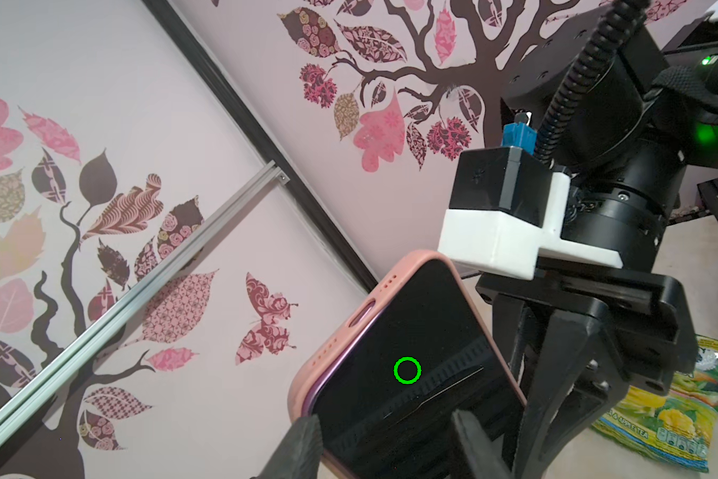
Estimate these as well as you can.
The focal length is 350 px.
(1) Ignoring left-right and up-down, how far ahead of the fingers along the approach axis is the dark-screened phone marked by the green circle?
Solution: 29 mm forward.
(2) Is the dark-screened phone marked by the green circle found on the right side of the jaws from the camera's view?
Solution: yes
